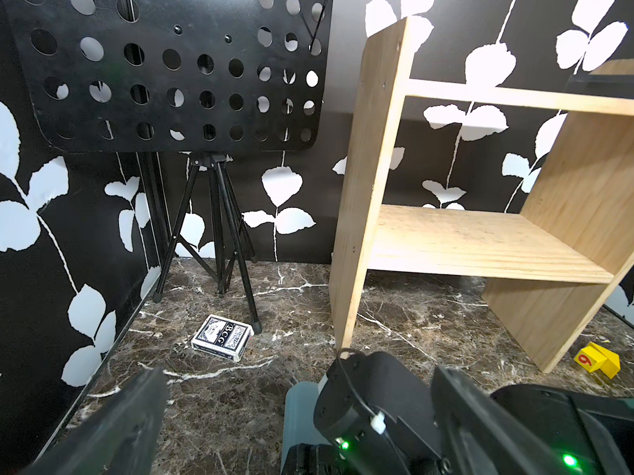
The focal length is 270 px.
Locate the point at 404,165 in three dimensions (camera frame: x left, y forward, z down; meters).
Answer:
(-0.214, 0.667, -0.167)

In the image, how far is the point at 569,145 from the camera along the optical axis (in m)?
0.49

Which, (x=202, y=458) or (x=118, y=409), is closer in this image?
(x=118, y=409)

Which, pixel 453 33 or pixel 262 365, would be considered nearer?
pixel 262 365

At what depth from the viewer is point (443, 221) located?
0.52 metres

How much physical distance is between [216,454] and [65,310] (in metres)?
0.31

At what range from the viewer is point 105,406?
0.07m

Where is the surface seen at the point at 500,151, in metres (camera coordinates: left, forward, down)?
(-0.443, 0.669, -0.196)

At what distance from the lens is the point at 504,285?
61.9cm

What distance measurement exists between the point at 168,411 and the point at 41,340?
0.20 m

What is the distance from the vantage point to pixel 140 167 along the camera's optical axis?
57.9 cm

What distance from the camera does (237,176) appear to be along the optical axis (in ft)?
2.10

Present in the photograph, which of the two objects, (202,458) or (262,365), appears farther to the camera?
(262,365)

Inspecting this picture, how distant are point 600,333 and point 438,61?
662mm

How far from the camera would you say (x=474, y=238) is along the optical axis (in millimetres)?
478

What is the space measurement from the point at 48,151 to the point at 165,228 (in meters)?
0.33

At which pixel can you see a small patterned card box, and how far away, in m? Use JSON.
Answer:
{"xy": [221, 336], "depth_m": 0.486}

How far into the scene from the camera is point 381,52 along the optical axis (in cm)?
33.1
